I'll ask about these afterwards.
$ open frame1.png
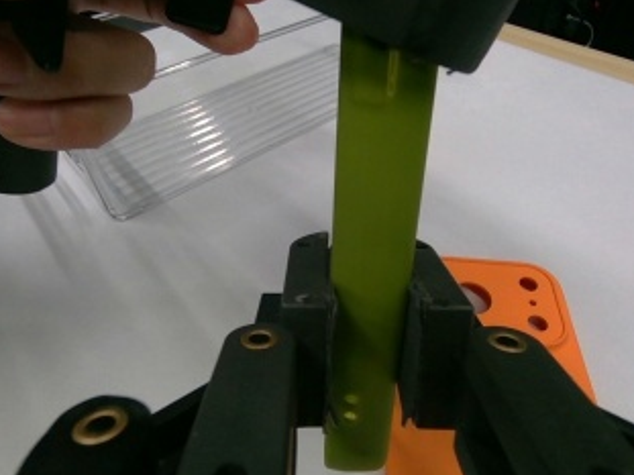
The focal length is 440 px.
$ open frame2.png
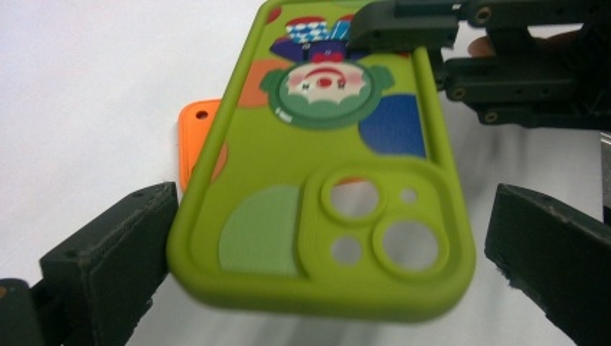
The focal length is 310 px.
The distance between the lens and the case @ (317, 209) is 3.5 inches.
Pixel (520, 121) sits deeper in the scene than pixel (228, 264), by 2.4 inches.
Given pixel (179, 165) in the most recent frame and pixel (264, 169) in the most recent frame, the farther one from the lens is pixel (179, 165) in the most recent frame.
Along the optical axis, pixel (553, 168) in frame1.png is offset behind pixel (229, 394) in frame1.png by 8.5 inches.
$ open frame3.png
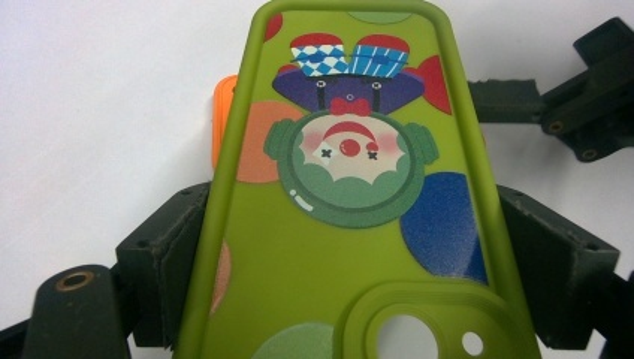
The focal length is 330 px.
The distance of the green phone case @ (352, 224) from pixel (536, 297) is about 1.6 inches.
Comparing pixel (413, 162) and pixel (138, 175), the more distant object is pixel (138, 175).
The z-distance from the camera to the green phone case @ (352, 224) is 2.9 inches.
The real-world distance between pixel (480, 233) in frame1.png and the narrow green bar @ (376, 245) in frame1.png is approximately 6.8 inches.
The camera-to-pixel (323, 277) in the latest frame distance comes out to 2.6 inches.
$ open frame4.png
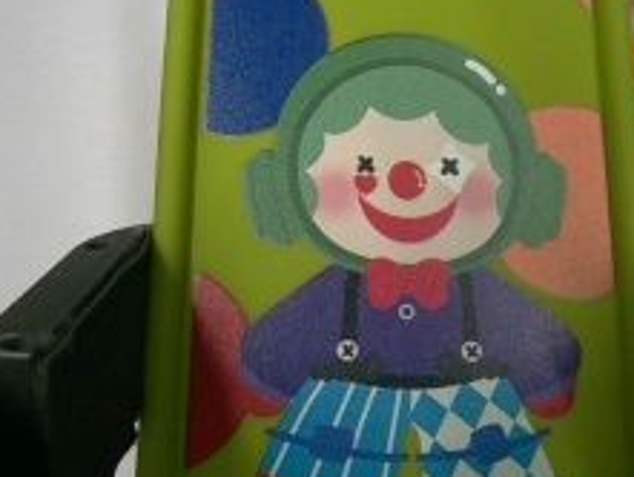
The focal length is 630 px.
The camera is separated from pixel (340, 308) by 3.2 inches.
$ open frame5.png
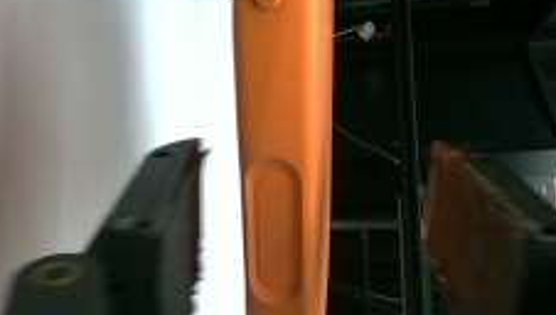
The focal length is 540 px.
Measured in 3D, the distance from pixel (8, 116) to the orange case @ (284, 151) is 3.7 inches.
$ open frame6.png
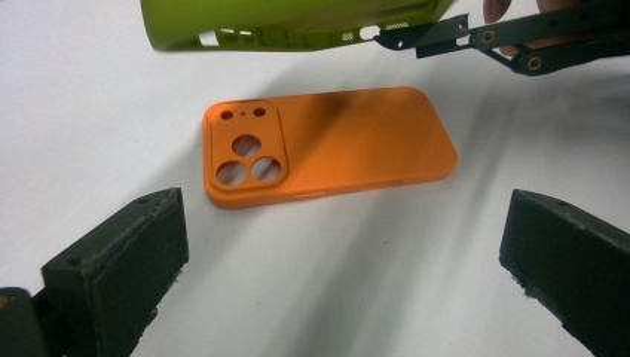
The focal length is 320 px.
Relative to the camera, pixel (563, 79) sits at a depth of 10.4 inches.
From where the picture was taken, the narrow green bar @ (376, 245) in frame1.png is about 3.1 inches away.
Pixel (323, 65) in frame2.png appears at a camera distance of 5.0 inches.
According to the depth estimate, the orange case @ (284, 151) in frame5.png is 3.2 inches from the camera.
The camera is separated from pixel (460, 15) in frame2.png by 4.6 inches.
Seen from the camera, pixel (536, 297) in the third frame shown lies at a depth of 2.6 inches.
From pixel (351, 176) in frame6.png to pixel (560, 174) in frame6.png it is 5.7 inches.
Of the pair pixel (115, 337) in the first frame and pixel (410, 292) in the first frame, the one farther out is pixel (115, 337) in the first frame.
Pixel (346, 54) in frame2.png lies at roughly 5.1 inches from the camera.
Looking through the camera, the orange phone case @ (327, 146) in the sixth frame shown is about 7.7 inches away.
